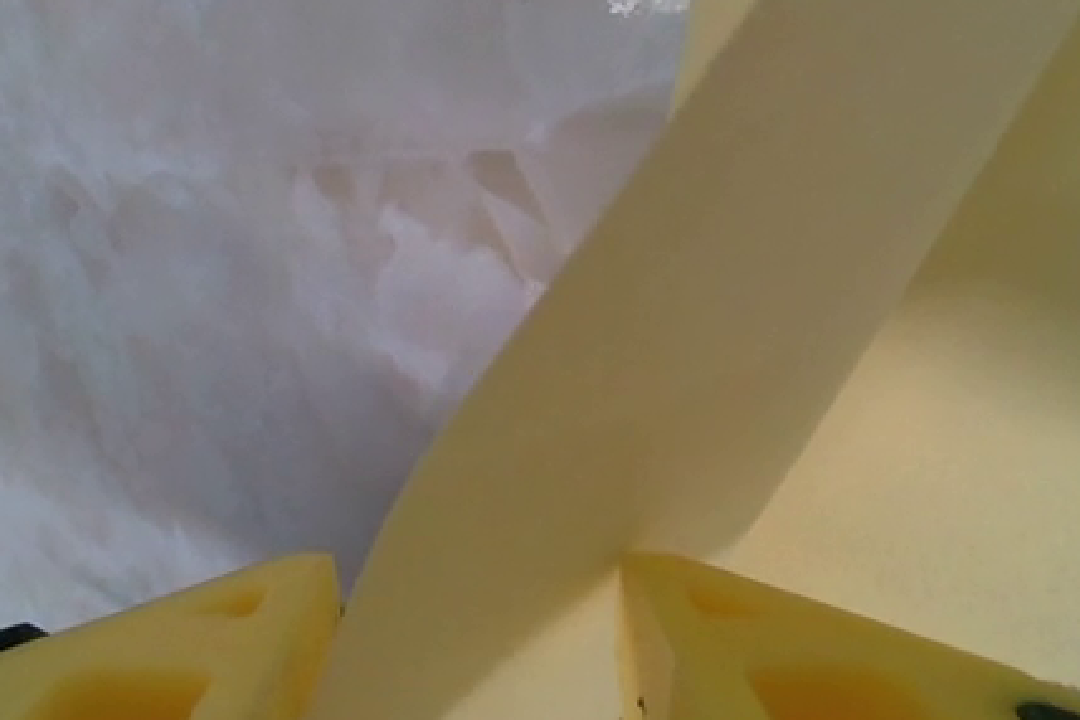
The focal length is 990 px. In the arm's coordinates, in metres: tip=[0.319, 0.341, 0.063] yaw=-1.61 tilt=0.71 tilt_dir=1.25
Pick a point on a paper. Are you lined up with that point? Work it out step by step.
Paper: pixel (643, 414)
Going straight down, the gripper lands at: (480, 598)
Error right in the picture ≈ 0.012 m
Error up in the picture ≈ 0.019 m
Picture right, in the arm's axes = (cos(yaw), sin(yaw)) = (cos(-1.61), sin(-1.61)) = (-0.039, -0.999)
Picture up, in the arm's axes = (-sin(yaw), cos(yaw)) = (0.999, -0.039)
Move = error right × picture right + error up × picture up = 0.012 × (-0.039, -0.999) + 0.019 × (0.999, -0.039) = (0.019, -0.013) m
Target = tip + move = (0.319, 0.341) + (0.019, -0.013) = (0.338, 0.328) m
Length of the move = √(0.019² + (-0.013)²) = 0.023 m
Lined up (within 0.02 m)? 0.023 ≥ 0.02, so no
